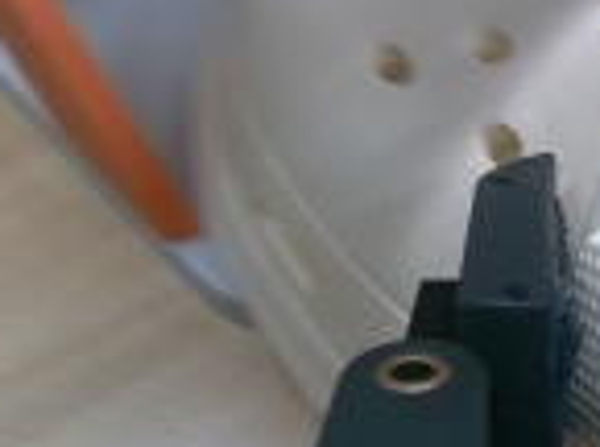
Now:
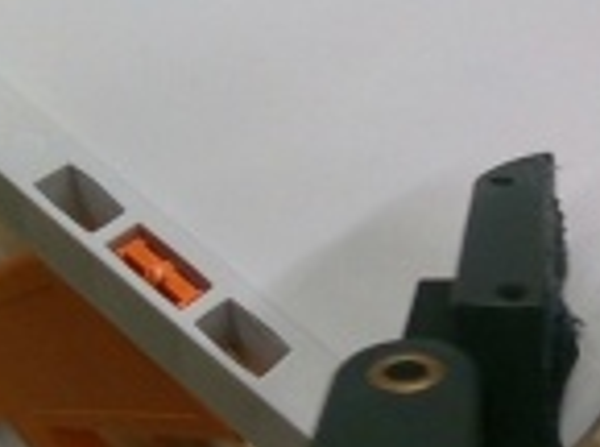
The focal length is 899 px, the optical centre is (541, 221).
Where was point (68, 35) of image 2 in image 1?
out of view
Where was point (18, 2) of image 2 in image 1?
out of view
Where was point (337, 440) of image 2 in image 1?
on the gripper
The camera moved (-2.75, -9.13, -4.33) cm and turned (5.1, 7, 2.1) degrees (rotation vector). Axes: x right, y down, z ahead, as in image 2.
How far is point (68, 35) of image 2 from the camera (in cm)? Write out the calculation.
Same point in image 1: out of view, so can't triangulate
Depth by eye ≈ 10.6 cm
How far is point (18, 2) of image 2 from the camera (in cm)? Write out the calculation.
Same point in image 1: out of view, so can't triangulate
Depth by eye ≈ 10.8 cm
